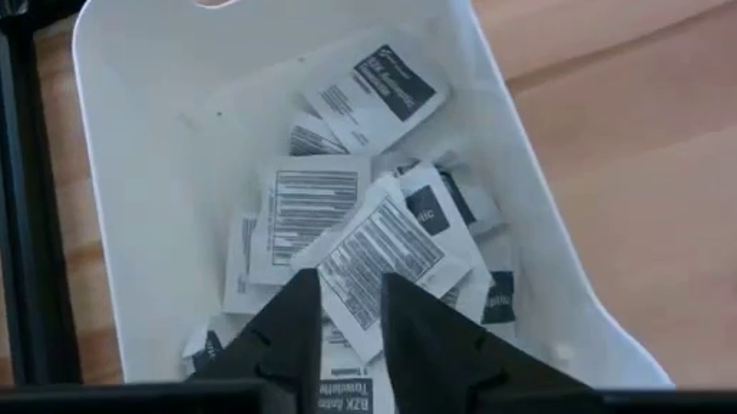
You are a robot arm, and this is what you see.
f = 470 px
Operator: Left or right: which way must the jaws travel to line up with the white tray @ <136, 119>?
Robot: left
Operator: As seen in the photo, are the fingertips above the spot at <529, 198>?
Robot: no
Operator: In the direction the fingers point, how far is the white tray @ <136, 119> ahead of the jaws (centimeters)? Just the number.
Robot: 9.6
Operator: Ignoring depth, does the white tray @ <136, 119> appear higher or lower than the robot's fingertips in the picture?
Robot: higher
